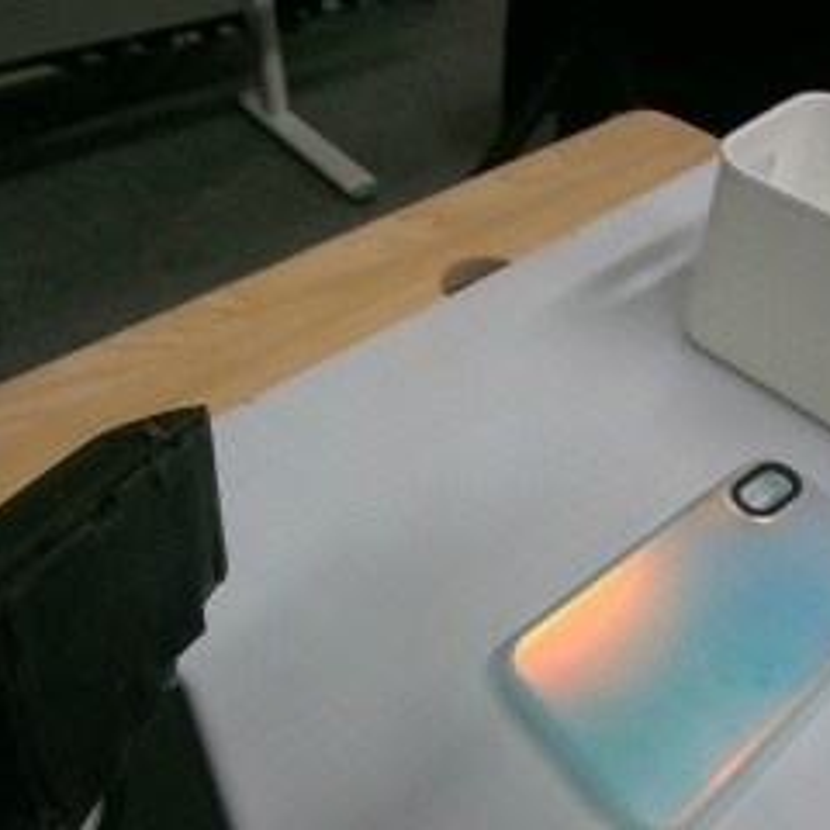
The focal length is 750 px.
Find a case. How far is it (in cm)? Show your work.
Pixel: (703, 651)
Edges: (626, 554), (790, 718)
Apparent span = √((790 - 626)² + (718 - 554)²) = 232 px
True span ≈ 7.5 cm
Distance = focal length × true span / apparent span = 750 × 7.5 / 232 = 24.2 cm
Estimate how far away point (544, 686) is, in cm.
24.1
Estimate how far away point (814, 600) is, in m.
0.269
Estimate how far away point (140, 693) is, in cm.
7.5
